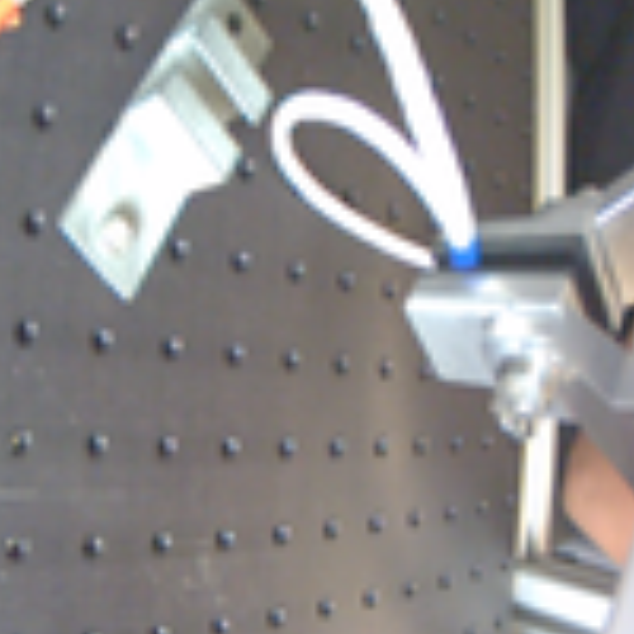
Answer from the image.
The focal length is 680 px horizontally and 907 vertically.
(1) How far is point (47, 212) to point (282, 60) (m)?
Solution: 0.098 metres
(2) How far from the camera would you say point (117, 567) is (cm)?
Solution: 20.5 centimetres
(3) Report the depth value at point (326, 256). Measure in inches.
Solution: 10.1 inches
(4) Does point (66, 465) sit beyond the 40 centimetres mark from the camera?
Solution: No
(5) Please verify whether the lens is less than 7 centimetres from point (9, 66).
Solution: No
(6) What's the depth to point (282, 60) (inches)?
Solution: 9.6 inches
